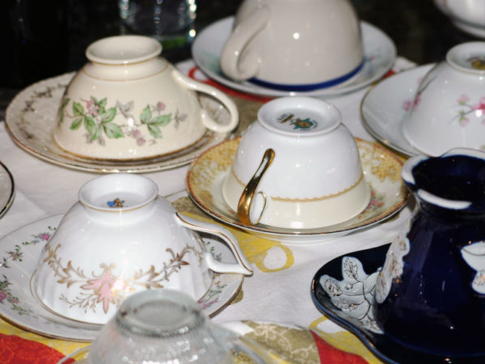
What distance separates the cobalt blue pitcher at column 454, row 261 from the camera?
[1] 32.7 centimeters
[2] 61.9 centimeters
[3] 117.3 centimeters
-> [2] 61.9 centimeters
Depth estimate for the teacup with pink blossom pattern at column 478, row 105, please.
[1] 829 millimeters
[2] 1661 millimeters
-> [1] 829 millimeters
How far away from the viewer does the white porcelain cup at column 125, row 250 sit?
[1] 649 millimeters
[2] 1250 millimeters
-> [1] 649 millimeters
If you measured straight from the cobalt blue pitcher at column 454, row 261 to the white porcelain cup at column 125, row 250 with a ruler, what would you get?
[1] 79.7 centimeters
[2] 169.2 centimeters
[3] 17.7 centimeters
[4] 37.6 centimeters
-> [3] 17.7 centimeters
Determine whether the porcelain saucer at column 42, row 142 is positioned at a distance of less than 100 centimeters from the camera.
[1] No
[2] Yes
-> [2] Yes
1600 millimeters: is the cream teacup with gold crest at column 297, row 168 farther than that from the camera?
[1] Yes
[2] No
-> [2] No
